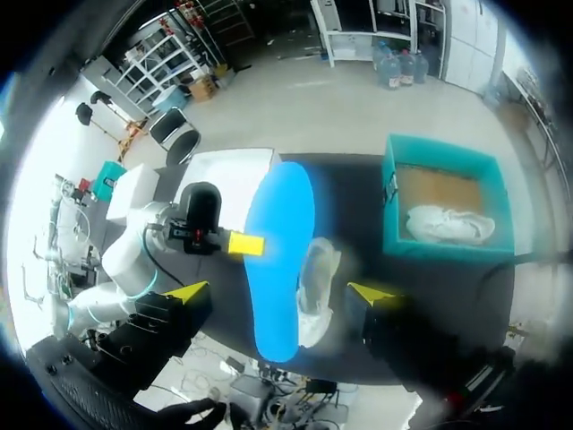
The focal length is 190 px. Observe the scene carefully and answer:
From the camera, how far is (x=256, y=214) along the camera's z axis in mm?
237

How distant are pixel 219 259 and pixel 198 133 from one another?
1.16 meters

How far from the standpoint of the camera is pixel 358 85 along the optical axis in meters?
1.69

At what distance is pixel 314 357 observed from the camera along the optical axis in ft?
1.35

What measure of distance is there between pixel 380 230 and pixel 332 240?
0.14m

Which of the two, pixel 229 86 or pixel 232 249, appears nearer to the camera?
pixel 232 249

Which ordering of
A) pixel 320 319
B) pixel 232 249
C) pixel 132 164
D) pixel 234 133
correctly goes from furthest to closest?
pixel 132 164
pixel 234 133
pixel 320 319
pixel 232 249

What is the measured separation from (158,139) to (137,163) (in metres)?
2.15

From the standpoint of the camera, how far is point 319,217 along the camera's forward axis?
55.2 cm

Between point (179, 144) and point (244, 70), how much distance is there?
7.838ft

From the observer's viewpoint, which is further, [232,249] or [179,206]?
[179,206]

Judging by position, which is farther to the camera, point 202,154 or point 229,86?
point 229,86

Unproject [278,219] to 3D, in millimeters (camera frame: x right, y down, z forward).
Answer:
(-2, 5, 219)

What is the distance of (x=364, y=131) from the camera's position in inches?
57.74

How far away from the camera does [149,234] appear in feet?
0.92

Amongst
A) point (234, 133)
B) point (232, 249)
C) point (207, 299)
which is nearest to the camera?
point (207, 299)

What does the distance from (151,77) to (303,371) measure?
4412 mm

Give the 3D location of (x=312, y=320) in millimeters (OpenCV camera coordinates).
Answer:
(71, 236, 379)

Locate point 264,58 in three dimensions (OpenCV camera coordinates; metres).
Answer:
(-0.300, -2.911, 2.597)

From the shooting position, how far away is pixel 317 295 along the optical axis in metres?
0.39

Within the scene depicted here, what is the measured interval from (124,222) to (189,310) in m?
1.15

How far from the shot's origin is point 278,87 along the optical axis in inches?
81.63

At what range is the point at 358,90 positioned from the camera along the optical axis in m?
1.66
